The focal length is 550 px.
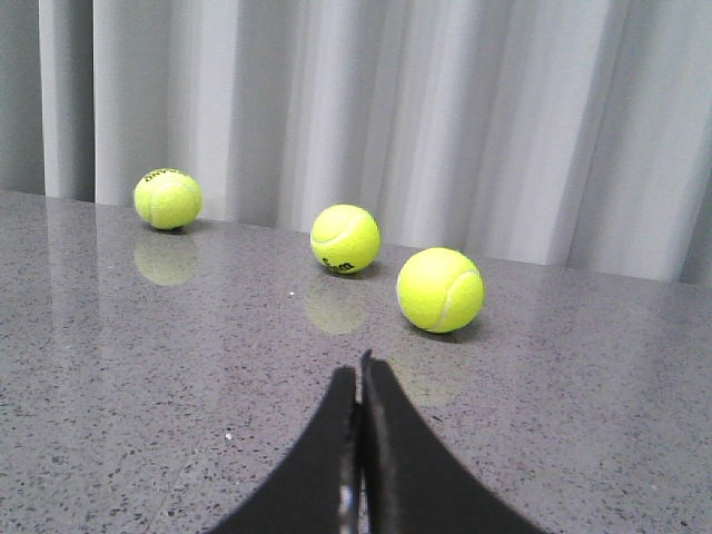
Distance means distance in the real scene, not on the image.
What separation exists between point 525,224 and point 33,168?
0.615 meters

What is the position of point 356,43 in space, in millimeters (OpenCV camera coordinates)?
(4, -231, 605)

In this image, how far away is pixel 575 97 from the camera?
0.611m

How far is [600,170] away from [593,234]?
0.255ft

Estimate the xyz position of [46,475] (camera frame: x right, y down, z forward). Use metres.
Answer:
(-0.132, 0.095, 0.238)

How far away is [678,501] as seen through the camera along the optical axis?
10.70 inches

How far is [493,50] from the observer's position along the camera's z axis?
617 millimetres

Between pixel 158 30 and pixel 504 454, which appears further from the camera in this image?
pixel 158 30

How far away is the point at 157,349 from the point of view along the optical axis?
352mm

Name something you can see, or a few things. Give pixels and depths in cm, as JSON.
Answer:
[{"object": "ball", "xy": [439, 289], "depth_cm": 39.8}]

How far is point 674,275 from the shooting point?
660mm

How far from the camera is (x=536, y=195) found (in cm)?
65.5

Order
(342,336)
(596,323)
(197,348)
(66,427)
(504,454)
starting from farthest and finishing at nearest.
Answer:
(596,323) → (342,336) → (197,348) → (504,454) → (66,427)

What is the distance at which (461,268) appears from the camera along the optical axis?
1.343 ft

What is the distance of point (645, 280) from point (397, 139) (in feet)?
1.101

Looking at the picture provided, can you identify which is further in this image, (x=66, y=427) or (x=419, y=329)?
(x=419, y=329)

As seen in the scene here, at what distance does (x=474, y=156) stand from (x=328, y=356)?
379 mm

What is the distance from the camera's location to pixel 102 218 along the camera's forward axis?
615 mm
